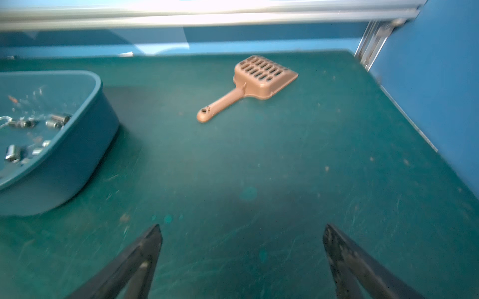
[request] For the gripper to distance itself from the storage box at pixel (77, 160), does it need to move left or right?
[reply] right
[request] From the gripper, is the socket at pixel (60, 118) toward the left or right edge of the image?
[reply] left
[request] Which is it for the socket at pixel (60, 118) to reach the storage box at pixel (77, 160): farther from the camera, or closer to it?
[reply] closer
